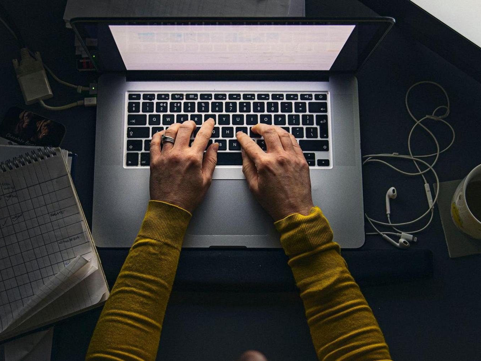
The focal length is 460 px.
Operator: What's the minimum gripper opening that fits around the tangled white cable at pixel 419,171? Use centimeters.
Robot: 10.6 centimeters
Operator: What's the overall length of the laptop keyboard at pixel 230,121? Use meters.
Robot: 0.279 meters
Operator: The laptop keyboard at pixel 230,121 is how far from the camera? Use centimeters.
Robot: 62.4 centimeters
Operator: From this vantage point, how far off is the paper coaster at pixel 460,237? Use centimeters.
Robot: 61.6 centimeters
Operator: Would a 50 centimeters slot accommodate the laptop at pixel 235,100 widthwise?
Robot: yes
